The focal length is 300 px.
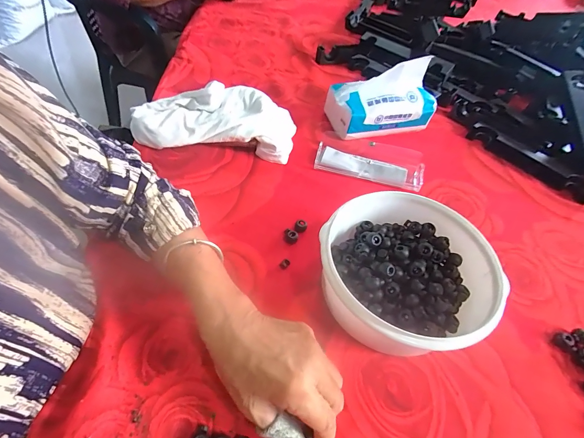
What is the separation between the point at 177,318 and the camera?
0.292 m

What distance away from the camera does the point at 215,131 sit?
0.435 m

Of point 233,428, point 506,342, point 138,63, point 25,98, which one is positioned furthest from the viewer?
point 138,63

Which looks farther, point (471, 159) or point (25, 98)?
point (471, 159)

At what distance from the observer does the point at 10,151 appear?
0.192m

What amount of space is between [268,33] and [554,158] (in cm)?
62.2

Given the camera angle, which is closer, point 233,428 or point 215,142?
point 233,428

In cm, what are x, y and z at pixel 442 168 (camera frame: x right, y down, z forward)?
(23.3, -7.7, 48.4)

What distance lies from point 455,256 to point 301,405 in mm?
225

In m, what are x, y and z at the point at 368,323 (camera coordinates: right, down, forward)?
(0.061, 0.084, 0.239)

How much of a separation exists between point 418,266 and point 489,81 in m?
0.508

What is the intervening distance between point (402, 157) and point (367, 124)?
78mm

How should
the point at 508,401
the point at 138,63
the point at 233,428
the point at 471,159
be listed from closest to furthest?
the point at 233,428 < the point at 508,401 < the point at 471,159 < the point at 138,63

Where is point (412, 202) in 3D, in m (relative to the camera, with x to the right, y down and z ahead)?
(0.130, -0.016, 0.335)

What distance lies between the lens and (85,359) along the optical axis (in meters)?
0.255

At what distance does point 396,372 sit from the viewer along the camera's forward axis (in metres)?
0.282

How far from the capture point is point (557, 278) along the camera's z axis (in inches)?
14.54

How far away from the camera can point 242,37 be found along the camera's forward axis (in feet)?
2.355

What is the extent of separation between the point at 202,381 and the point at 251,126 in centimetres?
32.7

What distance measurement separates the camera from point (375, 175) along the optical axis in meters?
0.443

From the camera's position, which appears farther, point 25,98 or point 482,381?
point 482,381

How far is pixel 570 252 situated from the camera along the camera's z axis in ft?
1.305

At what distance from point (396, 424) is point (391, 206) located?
21.0cm
